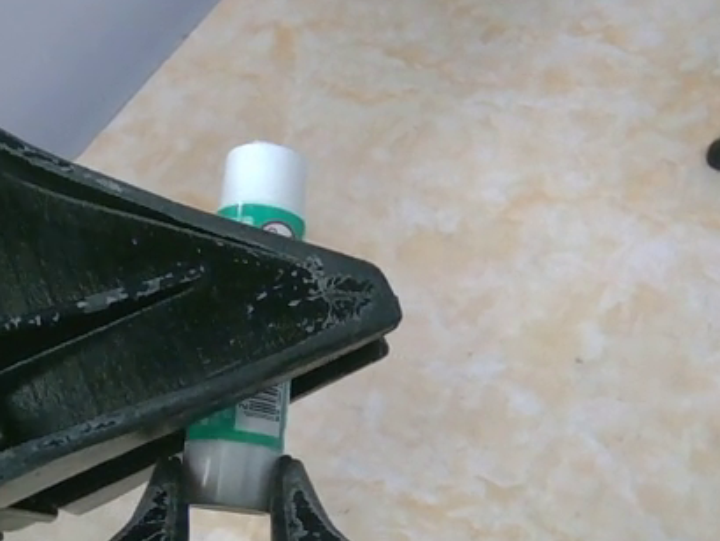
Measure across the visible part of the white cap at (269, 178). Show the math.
Physical size ≈ 1.6 cm
Endpoints: (225, 173), (303, 182)
Size in the image = sqrt((303 - 225)^2 + (182 - 173)^2) = 79 px
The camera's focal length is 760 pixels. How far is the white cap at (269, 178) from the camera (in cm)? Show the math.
Depth = focal length * physical size / size in the image = 760 * 1.6 / 79 = 15.4 cm
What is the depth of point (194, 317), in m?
0.136
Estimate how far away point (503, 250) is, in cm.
50.1
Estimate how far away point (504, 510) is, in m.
0.427
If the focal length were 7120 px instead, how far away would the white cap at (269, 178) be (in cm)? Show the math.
Depth = focal length * physical size / size in the image = 7120 * 1.6 / 79 = 144.2 cm
